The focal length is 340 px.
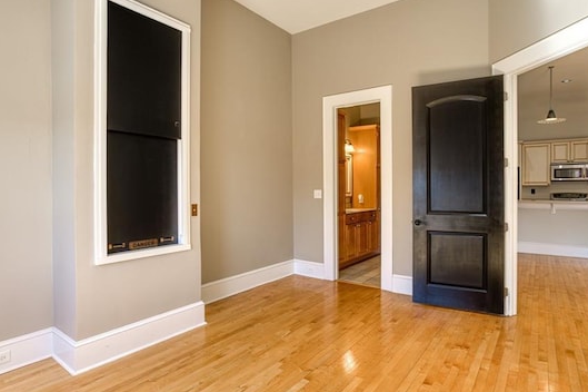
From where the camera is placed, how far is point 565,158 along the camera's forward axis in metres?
6.69

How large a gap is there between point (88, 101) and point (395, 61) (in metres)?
3.23

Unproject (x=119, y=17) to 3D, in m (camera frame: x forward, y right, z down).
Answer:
(2.52, -1.28, -1.31)

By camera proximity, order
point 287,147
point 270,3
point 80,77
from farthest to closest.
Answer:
1. point 287,147
2. point 270,3
3. point 80,77

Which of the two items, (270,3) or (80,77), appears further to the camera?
(270,3)

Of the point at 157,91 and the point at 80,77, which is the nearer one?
the point at 80,77

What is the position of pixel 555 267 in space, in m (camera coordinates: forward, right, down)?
(5.24, 4.08, 1.12)

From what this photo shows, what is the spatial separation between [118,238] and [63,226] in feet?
1.18

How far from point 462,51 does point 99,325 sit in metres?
4.16

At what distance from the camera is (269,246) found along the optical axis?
4513mm

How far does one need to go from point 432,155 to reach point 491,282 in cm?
137

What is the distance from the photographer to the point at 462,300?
341cm

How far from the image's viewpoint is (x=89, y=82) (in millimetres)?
2374

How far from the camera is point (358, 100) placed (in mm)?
4325

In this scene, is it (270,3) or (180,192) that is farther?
(270,3)

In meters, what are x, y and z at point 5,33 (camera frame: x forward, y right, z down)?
(2.36, -1.97, -1.10)

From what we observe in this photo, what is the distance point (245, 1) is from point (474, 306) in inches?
164

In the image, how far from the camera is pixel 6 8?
2.36 meters

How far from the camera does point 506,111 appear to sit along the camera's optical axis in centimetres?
320

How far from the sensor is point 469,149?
336cm

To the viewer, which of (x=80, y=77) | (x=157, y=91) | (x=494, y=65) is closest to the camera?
(x=80, y=77)

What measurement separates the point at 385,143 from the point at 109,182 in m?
2.95

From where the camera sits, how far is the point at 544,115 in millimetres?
6900
